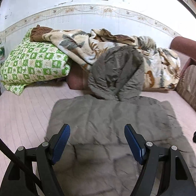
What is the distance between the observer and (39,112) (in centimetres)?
33.0

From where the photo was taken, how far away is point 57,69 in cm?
37.3

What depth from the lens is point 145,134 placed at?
220 millimetres

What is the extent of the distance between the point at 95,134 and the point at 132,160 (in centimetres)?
12.2

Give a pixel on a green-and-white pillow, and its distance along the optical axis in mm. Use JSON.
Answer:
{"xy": [35, 64], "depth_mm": 348}

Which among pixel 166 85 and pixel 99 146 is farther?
pixel 166 85

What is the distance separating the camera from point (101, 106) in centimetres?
29.3

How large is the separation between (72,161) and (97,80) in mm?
316

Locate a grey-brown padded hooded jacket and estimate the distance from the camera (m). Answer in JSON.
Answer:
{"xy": [113, 120], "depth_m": 0.248}

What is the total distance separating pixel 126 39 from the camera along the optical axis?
1.610ft

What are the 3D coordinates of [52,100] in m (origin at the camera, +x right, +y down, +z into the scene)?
(-0.215, 0.011, 0.400)

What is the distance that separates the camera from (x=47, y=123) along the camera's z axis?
0.295 m

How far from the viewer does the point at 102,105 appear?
0.299 meters

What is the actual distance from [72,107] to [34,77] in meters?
0.300

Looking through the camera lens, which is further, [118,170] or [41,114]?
[41,114]

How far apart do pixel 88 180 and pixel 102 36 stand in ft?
2.332

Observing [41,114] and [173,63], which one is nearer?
[41,114]

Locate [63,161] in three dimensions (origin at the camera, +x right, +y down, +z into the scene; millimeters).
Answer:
(-83, 152, 172)

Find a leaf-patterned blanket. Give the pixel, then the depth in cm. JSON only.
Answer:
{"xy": [98, 43], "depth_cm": 47.3}

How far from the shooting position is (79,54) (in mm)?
400
